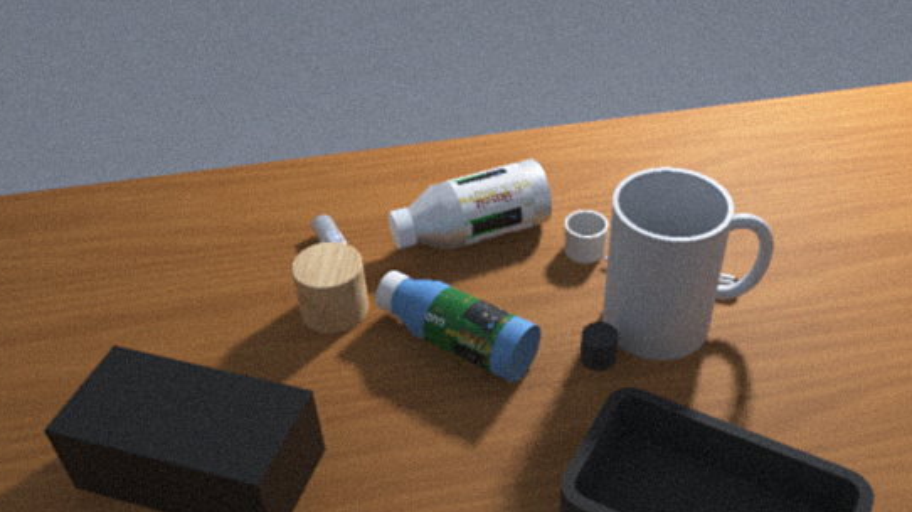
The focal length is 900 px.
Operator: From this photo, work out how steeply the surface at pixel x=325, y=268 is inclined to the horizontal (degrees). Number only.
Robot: 0
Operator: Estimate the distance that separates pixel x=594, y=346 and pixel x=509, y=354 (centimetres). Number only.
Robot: 6.3
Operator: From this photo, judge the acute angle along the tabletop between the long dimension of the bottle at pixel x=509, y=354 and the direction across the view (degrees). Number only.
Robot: 35
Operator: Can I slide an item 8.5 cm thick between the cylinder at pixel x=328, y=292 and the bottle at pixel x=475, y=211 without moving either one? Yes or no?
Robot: no
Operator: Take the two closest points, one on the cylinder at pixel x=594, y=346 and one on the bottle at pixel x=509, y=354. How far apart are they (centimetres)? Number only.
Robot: 2.8
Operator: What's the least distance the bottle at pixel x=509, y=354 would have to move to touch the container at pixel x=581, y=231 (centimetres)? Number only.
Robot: 10.2
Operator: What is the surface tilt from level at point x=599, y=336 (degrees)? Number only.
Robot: 0
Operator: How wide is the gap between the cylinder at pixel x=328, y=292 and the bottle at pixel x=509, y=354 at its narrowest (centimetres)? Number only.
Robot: 1.2
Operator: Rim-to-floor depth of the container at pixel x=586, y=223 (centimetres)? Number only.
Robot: 2.3
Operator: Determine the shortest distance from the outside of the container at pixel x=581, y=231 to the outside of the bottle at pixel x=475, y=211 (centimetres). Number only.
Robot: 1.6
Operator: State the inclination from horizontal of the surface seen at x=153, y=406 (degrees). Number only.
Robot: 0
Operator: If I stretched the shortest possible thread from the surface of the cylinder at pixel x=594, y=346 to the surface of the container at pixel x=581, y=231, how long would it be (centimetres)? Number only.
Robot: 8.8
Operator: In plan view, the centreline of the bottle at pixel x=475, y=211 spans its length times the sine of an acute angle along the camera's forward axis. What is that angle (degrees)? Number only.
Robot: 21
